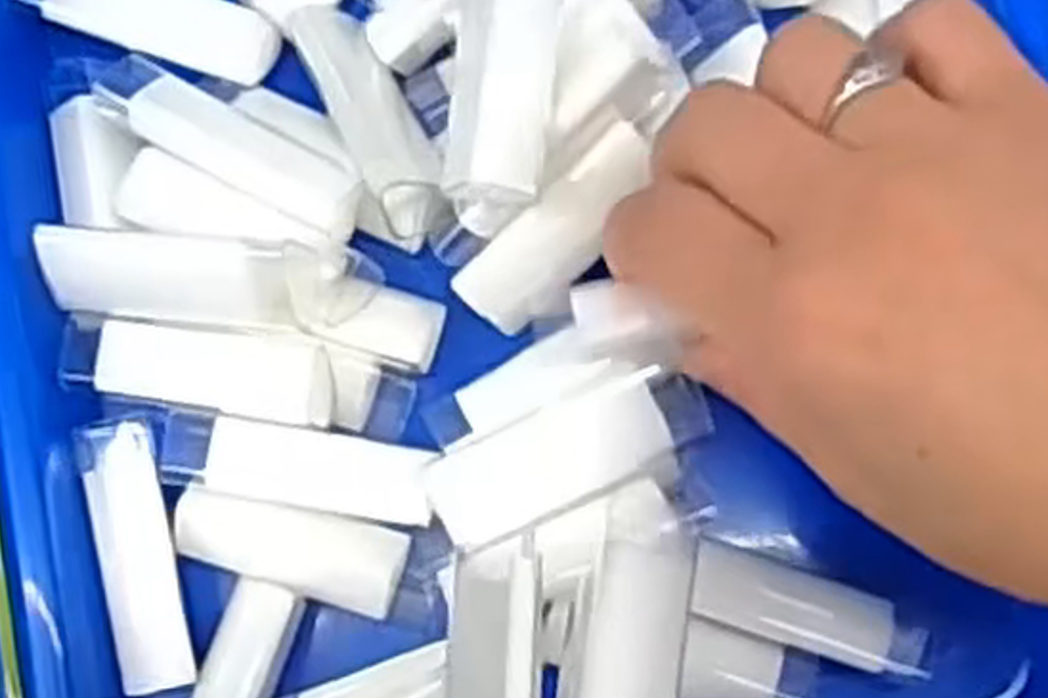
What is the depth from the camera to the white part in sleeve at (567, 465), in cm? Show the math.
Edges: (434, 513), (668, 412)
Real size across the line of sight ≈ 5.8 cm
Apparent size = √((668 - 434)² + (513 - 412)²) = 255 px
Focal length ≈ 1360 px
Distance = focal length × real size / apparent size = 1360 × 5.8 / 255 = 30.9 cm
